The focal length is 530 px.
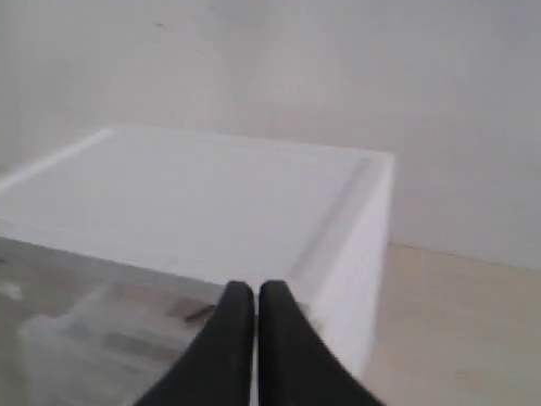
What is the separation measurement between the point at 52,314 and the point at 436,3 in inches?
20.54

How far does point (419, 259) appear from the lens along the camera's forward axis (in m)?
0.797

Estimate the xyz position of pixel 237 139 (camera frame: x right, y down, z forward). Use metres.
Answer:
(-0.038, -0.072, 0.603)

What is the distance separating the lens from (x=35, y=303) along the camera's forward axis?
0.458 meters

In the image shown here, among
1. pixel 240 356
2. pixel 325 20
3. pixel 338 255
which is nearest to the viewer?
pixel 240 356

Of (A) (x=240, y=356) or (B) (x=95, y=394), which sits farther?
(B) (x=95, y=394)

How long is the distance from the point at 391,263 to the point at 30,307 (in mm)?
502

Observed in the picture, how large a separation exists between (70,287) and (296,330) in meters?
0.381

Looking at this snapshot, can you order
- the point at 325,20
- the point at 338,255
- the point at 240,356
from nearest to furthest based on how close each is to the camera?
the point at 240,356 → the point at 338,255 → the point at 325,20

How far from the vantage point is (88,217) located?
448 millimetres

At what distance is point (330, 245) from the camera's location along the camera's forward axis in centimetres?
39.4

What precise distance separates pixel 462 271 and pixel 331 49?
0.360 meters

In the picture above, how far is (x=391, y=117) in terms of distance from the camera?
706 millimetres

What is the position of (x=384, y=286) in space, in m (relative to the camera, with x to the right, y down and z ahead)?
(0.155, 0.113, 0.742)

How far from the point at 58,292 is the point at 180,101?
0.436 metres

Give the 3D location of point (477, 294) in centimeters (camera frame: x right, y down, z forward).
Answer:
(27.2, 12.0, 71.9)

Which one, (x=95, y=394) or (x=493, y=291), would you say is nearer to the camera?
(x=95, y=394)

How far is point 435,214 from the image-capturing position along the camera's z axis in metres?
0.761

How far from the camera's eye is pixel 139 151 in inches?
23.03

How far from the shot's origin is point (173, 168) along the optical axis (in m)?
0.537

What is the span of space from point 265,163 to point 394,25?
0.842 feet

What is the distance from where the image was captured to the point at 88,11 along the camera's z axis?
791mm

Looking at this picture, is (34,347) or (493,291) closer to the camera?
(34,347)
